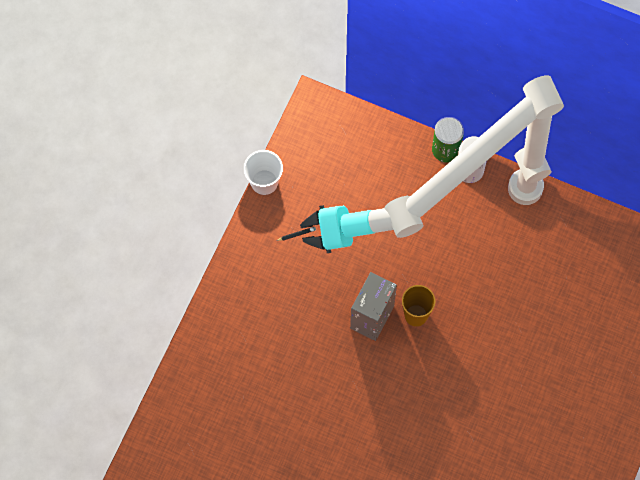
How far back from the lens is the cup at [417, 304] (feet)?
12.8 feet
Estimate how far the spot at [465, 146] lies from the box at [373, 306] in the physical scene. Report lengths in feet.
1.4 feet
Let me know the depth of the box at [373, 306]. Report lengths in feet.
12.3 feet
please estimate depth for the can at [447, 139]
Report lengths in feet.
12.8 feet
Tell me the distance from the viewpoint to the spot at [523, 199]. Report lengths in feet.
13.0 feet
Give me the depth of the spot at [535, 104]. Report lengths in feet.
11.4 feet
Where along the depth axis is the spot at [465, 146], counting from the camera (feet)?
12.8 feet
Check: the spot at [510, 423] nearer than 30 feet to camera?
Yes
